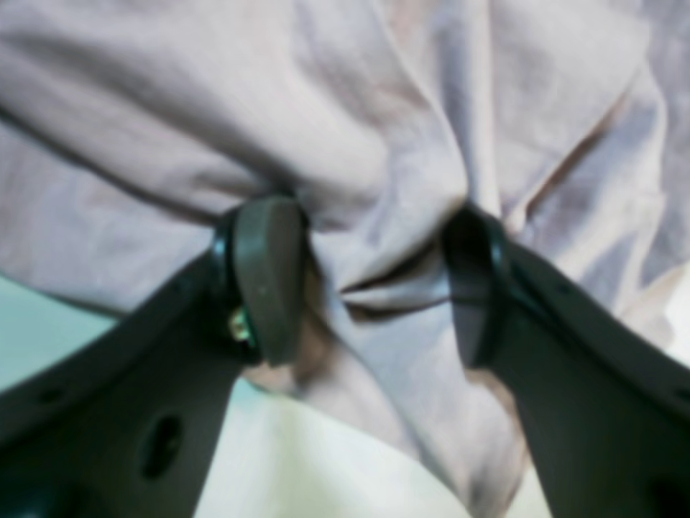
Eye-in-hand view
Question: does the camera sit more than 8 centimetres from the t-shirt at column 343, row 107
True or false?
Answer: true

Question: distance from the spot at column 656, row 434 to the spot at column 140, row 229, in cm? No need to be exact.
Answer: 12

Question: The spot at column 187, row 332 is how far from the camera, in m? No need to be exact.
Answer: 0.08

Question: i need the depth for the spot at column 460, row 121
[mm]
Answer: 104

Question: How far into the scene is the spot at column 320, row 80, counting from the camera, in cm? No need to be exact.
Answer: 10

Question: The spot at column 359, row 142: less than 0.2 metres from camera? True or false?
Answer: true

